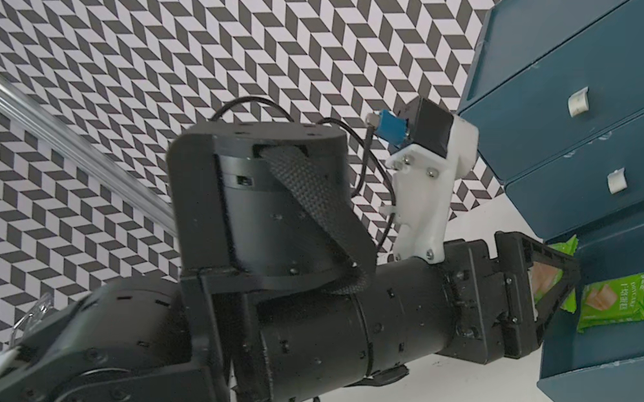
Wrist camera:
1. What's the camera's distance to the point at <101, 221> (centimeters)?
91
2. closer one? the point at <132, 294> / the point at <292, 163>
point at <292, 163>
3. Based on this photo, what's the distance between the point at <101, 221> and the point at <222, 239> (centimeters)?
79
4. Give me the depth of the point at <108, 134>. Answer in centimeters.
91
